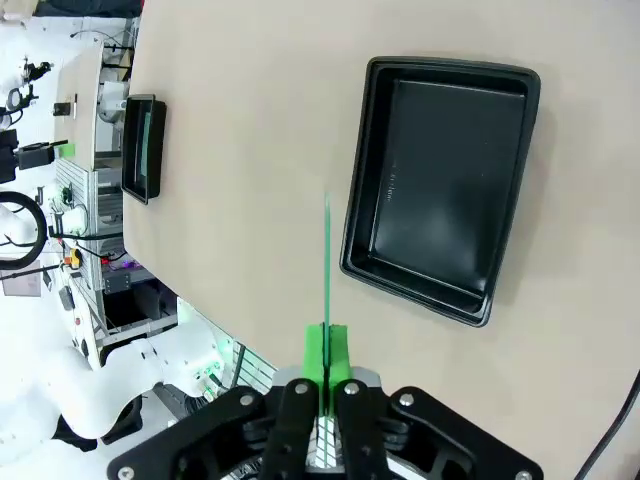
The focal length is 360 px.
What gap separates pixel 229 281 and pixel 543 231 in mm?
392

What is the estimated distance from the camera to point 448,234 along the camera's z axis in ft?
0.922

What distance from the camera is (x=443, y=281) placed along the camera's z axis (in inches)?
11.43

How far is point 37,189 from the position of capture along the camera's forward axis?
72.11 inches

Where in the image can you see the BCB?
(326, 262)

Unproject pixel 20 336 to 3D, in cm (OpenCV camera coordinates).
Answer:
(-238.2, 70.1, 205.9)

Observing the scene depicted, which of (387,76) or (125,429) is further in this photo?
(125,429)

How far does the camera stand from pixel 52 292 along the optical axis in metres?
2.208

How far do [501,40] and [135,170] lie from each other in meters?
0.652

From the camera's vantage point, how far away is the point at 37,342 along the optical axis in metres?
2.179

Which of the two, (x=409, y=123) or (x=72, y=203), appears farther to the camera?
(x=72, y=203)

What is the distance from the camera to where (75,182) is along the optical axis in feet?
5.029

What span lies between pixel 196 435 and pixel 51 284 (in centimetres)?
282.4

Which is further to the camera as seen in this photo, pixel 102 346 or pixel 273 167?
pixel 102 346

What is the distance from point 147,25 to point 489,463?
0.807 metres

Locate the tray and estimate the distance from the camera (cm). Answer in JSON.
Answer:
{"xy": [440, 184], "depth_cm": 27.8}

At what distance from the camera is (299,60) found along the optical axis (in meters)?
0.349

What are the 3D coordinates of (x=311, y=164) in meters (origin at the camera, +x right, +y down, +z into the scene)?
(-0.009, -0.087, 0.362)

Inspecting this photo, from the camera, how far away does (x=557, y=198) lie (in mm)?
222
